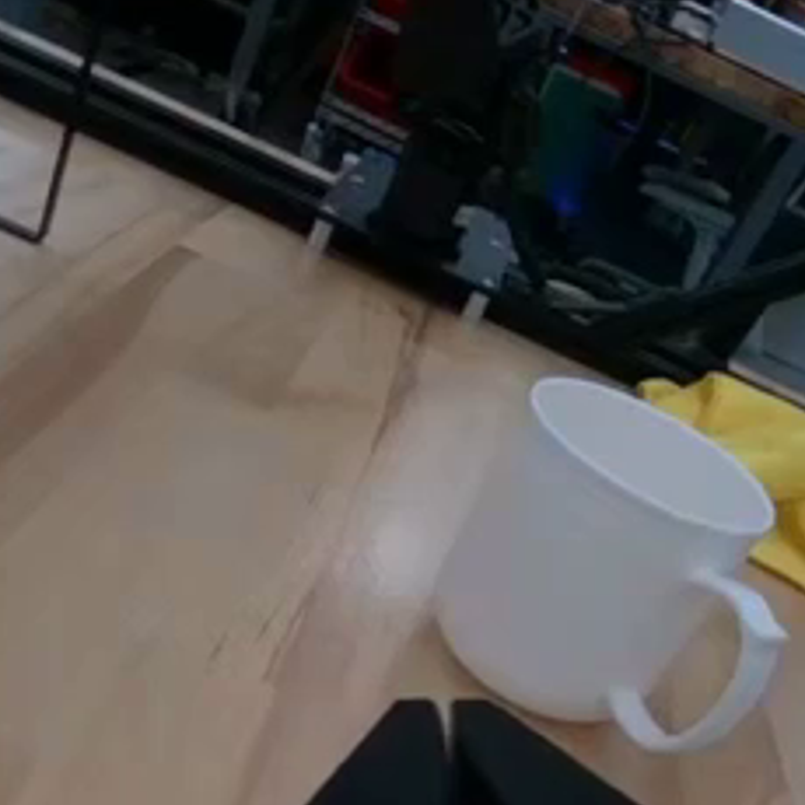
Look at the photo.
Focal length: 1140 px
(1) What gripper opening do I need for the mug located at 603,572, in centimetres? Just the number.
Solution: 10.6
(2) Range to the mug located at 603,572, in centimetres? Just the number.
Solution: 34.1
